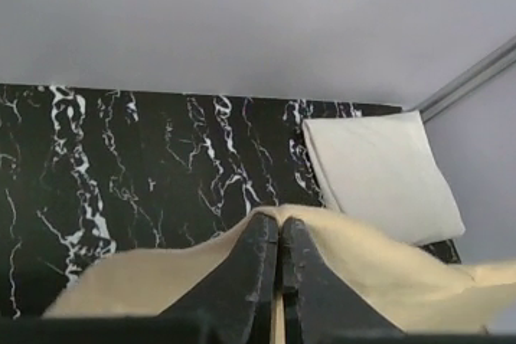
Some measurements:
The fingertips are 48.0 cm off the countertop.
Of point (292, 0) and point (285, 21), point (292, 0) is higher.
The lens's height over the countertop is 59.8 cm.
